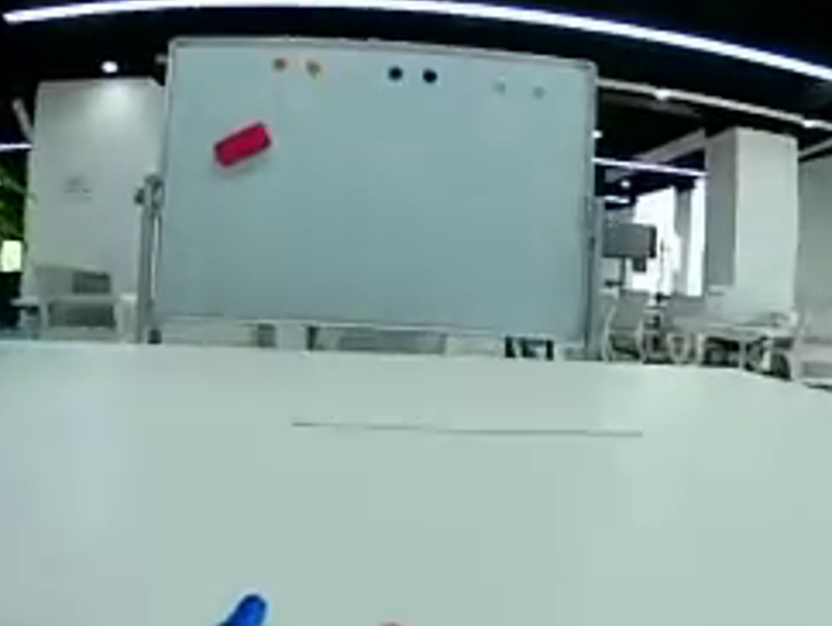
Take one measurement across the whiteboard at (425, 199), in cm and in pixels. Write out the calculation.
Physical size ≈ 88.6 cm
Endpoints: (160, 185), (596, 209)
Size in the image = √((596 − 160)² + (209 − 185)²) = 437 px
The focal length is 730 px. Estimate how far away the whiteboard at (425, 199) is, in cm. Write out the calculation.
Distance from the camera = focal length × physical size / size in the image = 730 × 88.6 / 437 = 148.0 cm
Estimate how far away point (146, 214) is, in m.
1.381
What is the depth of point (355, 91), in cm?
137.3
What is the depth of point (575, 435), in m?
0.573
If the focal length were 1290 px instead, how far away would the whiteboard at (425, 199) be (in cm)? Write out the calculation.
Distance from the camera = focal length × physical size / size in the image = 1290 × 88.6 / 437 = 261.5 cm
